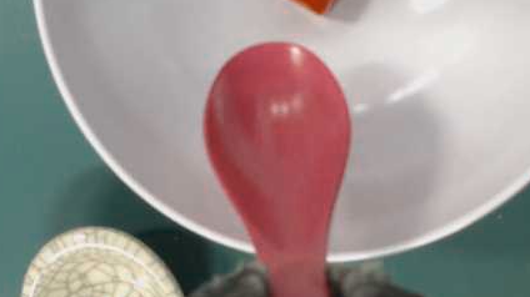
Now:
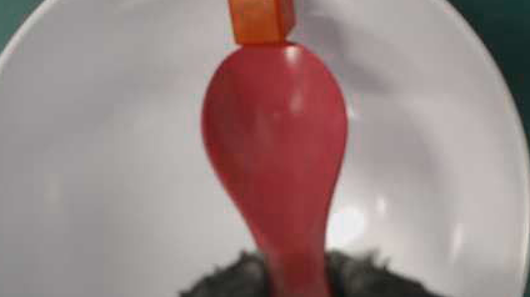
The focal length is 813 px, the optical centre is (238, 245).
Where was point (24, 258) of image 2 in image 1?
[96, 3]
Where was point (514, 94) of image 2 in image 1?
out of view
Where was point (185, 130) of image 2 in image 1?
out of view
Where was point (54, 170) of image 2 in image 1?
out of view
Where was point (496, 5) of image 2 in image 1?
out of view
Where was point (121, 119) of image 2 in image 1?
out of view
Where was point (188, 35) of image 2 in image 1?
out of view
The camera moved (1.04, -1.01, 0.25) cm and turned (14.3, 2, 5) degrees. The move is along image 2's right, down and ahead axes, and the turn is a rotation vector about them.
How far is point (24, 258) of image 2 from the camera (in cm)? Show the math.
In image 1: (96, 3)
Lens distortion: small
With the camera's turn undone = (96, 3) rotated by (-14.3, -2, -5) degrees = (61, 225)
Parallax in x = 61 - 24 = 37 px
Pixels from centre = 61 - 238 = -177 px
Depth = (focal length · move right - pixels from centre · move ahead) / parallax = (813 · 1.04 - (-177) · 0.25) / 37 = (845.52 - (-44.25)) / 37 = 889.77 / 37 = 24.0 cm
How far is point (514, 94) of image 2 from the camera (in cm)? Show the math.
In image 1: out of view, so can't triangulate
Depth ≈ 26.4 cm
